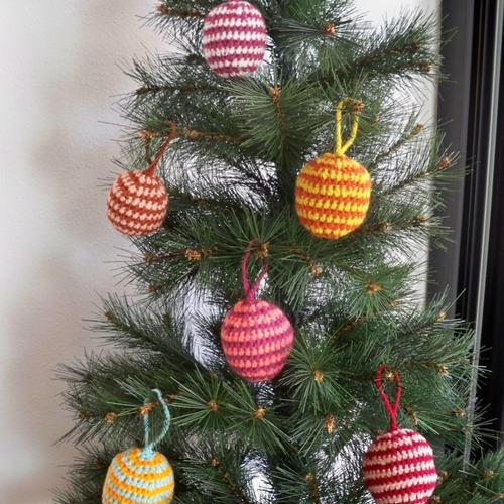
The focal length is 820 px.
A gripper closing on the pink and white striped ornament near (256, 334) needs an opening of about 6 cm.
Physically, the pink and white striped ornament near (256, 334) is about 11 cm in length.
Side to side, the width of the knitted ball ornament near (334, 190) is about 6 cm.
